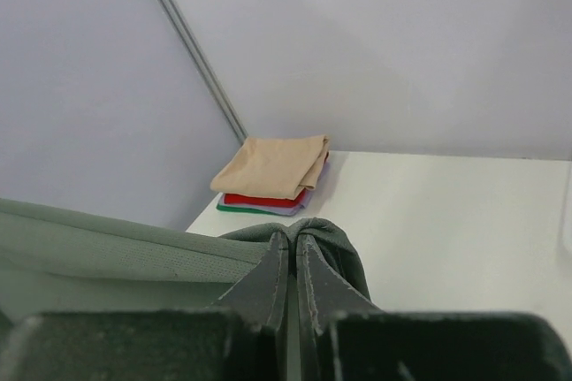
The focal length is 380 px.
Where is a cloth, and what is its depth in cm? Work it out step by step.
Position in the image: (275, 167)
Endpoints: (222, 169), (322, 167)
Span in pixels = √((322 − 222)² + (169 − 167)²) = 100 px
True span ≈ 26.7 cm
Distance from the camera = focal length × true span / span in pixels = 380 × 26.7 / 100 = 101.5 cm
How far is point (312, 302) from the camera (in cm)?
7.9
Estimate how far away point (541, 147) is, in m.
0.763
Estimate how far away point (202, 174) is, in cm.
113.7
